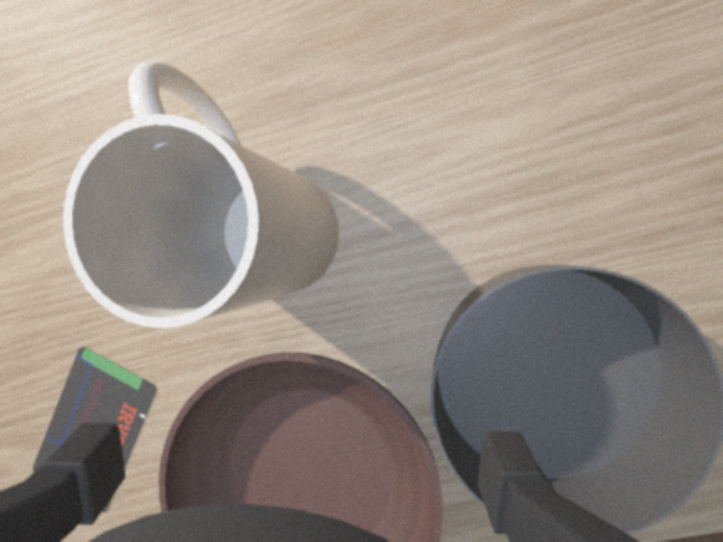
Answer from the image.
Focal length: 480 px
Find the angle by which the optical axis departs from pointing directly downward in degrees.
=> 10 degrees
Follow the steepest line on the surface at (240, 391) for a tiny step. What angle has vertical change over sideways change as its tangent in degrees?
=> 41 degrees
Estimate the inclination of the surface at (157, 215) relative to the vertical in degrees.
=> 0 degrees
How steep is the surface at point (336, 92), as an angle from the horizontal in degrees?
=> 0 degrees
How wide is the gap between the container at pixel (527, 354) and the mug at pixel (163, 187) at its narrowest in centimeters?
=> 6.6 cm
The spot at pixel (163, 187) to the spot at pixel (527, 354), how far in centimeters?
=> 18.2 cm
